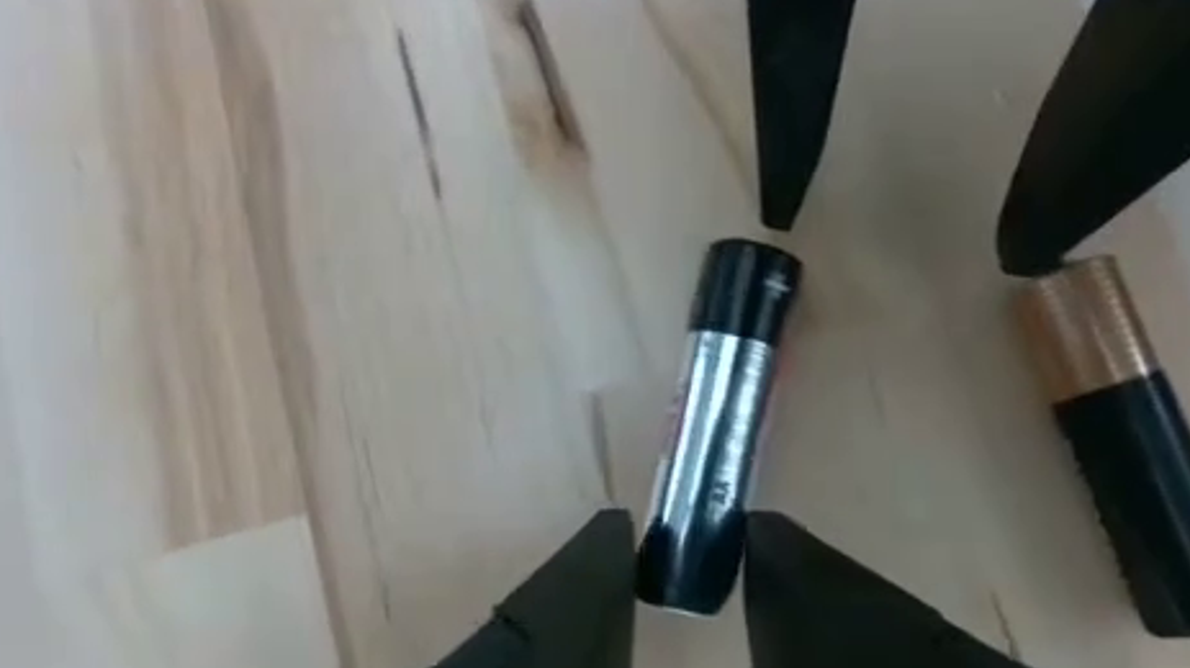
In which horizontal direction must the copper-and-black battery @ (1186, 569) be translated to be centred in the frame?
left
To bring the copper-and-black battery @ (1186, 569) to the silvery cylindrical battery @ (690, 556), is the motion to the right or to the left in the image?
left
